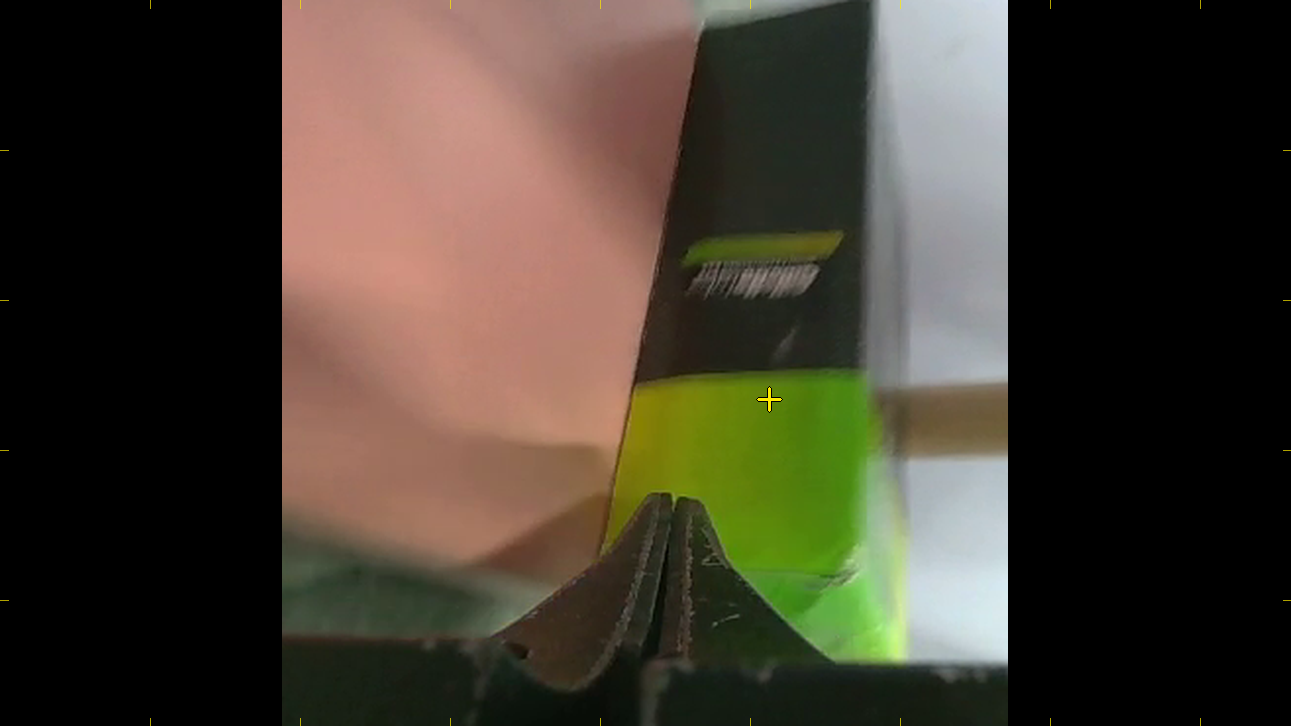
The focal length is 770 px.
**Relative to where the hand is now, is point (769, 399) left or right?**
right

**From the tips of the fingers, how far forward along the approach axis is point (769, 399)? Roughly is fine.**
~4 centimeters

